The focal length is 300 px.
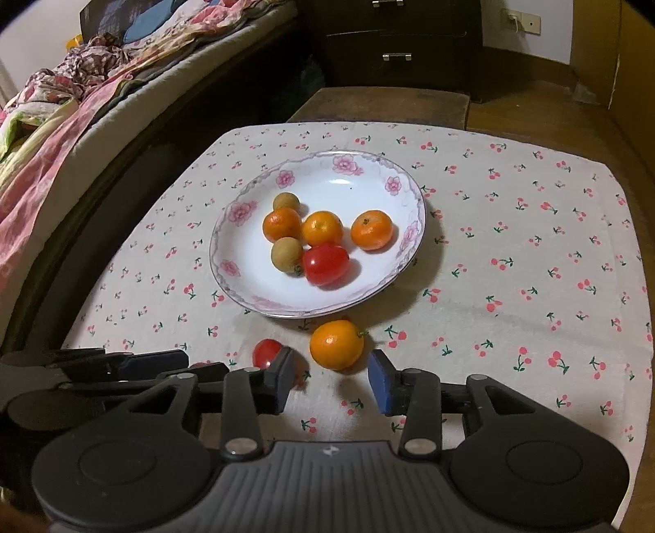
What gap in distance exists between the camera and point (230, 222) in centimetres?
27.6

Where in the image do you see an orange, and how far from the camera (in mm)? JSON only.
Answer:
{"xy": [337, 345], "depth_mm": 190}

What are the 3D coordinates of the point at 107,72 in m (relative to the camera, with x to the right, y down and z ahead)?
(-0.826, -0.784, 0.693)

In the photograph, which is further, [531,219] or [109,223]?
[109,223]

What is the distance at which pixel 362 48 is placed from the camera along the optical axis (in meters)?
0.77

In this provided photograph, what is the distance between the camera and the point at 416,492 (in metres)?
0.04

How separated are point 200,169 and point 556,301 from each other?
464 mm

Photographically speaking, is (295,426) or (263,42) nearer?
(295,426)

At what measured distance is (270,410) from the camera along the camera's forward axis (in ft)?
0.32

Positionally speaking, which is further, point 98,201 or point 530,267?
point 98,201

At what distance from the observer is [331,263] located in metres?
0.22

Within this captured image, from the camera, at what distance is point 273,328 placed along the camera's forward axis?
0.778 ft

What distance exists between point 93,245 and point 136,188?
116mm

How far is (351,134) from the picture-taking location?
351 mm

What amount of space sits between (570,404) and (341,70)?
108.9 cm

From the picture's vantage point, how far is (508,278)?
0.688ft

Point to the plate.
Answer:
(379,268)

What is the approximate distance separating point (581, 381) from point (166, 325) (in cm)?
35.3

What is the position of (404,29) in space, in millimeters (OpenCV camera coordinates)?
(230, -776, 670)
